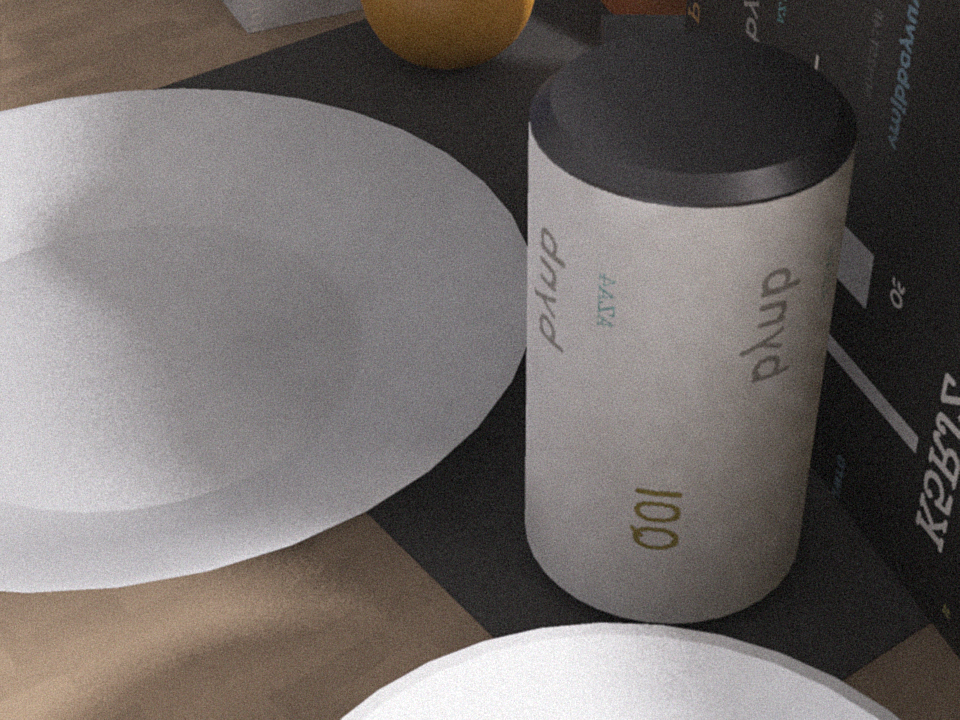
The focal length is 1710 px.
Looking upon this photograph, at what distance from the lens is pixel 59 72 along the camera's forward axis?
612 mm

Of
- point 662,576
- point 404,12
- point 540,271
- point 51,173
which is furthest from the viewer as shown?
point 404,12

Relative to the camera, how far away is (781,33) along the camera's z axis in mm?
404

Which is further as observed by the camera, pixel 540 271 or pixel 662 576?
pixel 662 576

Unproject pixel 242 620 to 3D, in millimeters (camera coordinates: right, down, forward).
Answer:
(-56, 61, 400)

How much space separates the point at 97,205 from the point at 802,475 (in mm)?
249

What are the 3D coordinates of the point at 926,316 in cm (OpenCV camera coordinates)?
(9.6, -0.9, 36.8)

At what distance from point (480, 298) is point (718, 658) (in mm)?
166

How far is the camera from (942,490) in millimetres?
378

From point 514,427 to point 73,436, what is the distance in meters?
0.115

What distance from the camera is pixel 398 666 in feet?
1.275

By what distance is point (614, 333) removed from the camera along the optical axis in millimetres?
345

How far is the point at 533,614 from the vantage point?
40.0 centimetres

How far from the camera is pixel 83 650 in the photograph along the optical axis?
0.393 metres

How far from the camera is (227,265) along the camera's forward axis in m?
0.507

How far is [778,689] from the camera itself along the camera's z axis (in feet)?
1.060

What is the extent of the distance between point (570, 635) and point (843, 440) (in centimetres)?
12.0

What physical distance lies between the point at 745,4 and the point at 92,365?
199mm

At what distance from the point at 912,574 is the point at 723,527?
56mm

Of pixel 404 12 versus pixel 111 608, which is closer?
pixel 111 608

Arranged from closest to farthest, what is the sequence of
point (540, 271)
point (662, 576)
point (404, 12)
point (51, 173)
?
point (540, 271)
point (662, 576)
point (51, 173)
point (404, 12)

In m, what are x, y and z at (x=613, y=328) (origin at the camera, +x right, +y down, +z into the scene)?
(0.027, -0.006, 0.344)

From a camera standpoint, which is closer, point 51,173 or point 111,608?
point 111,608
